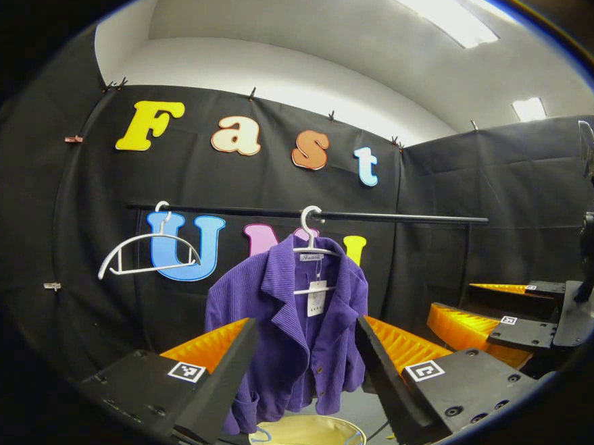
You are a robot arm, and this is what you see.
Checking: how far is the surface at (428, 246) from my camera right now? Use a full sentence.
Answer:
The depth of the surface at (428, 246) is 1043 millimeters.
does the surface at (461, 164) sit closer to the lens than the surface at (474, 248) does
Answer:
nope
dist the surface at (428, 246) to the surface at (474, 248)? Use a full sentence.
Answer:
Measured in 3D, the distance from the surface at (428, 246) to the surface at (474, 248) is 294 millimeters.
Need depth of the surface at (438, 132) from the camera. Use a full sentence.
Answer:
Looking through the camera, the surface at (438, 132) is about 1953 millimeters away.
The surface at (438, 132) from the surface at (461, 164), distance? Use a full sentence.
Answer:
The surface at (438, 132) and the surface at (461, 164) are 1538 millimeters apart.
